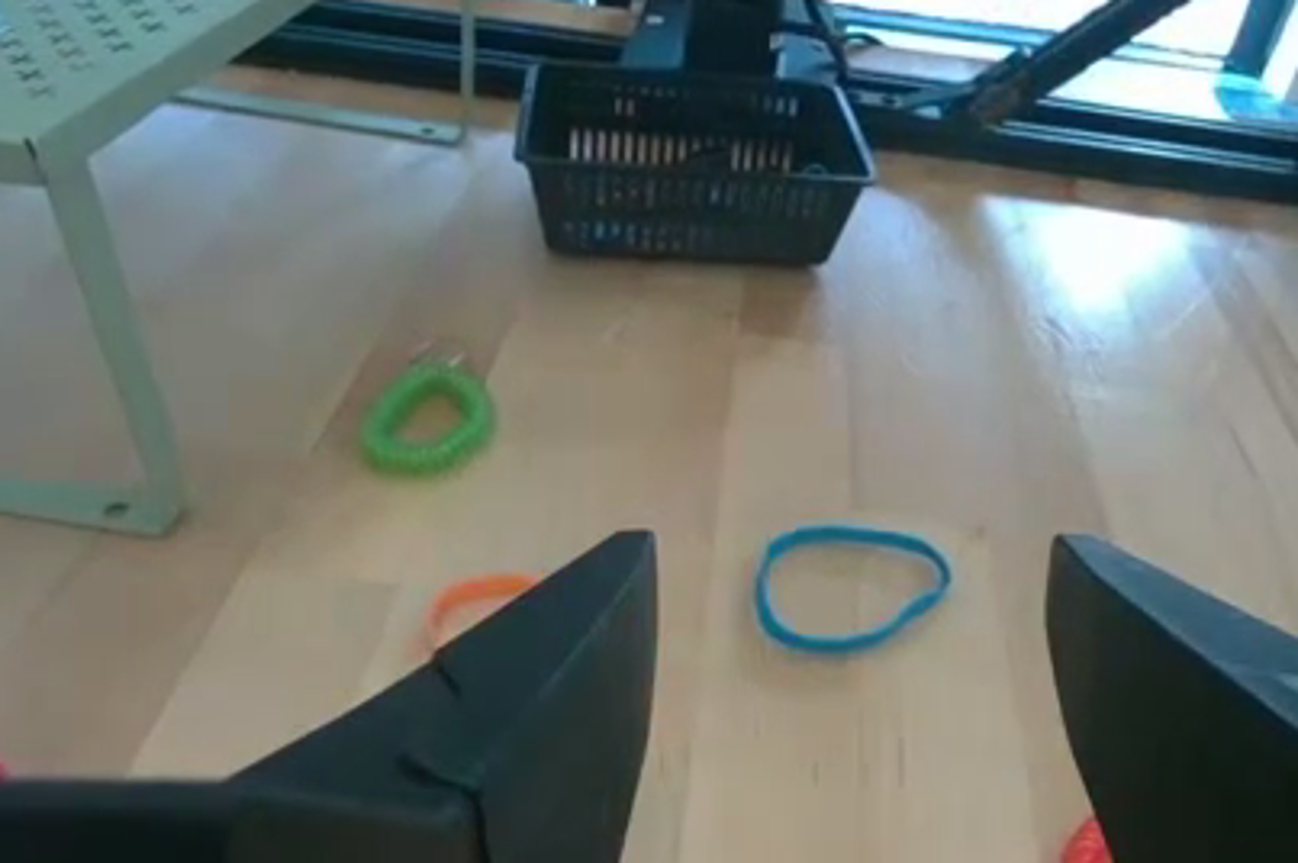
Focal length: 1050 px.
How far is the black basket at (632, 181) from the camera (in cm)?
46.2
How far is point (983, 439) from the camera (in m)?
0.408
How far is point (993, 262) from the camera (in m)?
0.520
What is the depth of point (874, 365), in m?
0.438
